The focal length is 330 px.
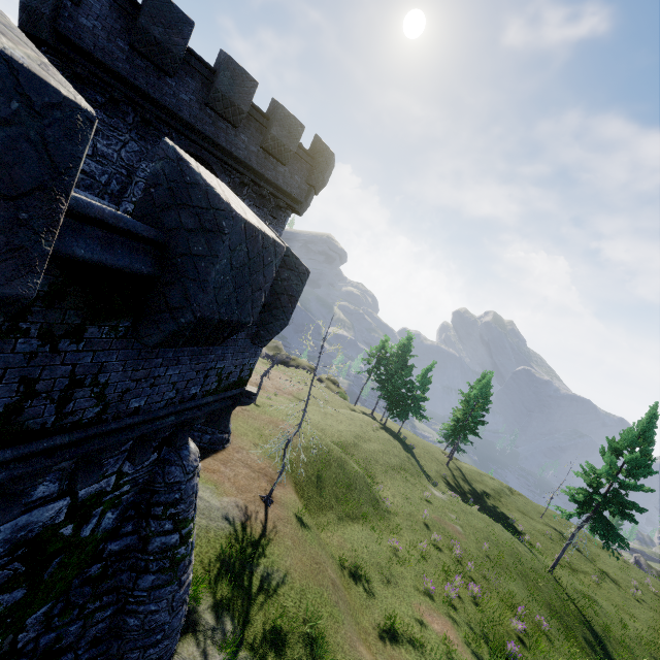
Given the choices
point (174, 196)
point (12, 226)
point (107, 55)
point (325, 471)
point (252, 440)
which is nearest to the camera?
point (12, 226)

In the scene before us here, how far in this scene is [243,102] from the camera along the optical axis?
1257 centimetres

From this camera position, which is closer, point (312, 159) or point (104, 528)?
point (104, 528)

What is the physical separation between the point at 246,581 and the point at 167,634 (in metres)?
3.51

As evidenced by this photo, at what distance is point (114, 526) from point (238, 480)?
8992mm

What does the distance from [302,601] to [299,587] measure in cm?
48

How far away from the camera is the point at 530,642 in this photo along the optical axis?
16891mm

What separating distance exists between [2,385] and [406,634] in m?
15.8

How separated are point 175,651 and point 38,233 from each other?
10.4 m

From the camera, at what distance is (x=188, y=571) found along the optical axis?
7.60 metres

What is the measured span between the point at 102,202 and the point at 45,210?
27.6 ft

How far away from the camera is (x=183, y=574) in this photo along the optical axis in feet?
24.4

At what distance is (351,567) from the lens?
49.0 feet

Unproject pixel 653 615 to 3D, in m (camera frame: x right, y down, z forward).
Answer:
(28.10, 24.79, 28.69)

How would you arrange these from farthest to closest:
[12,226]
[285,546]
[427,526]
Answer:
[427,526] > [285,546] > [12,226]

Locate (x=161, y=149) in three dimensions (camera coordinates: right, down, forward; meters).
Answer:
(-2.02, -2.17, 3.95)

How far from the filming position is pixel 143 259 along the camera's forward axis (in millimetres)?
3645

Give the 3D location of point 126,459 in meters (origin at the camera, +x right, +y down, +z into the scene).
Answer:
(-3.52, 2.24, 5.70)

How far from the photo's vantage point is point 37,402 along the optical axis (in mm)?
3283

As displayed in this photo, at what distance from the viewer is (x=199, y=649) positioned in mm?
8242

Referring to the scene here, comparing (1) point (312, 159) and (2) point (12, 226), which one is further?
(1) point (312, 159)

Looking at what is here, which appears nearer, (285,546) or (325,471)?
(285,546)

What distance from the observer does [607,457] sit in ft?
81.6
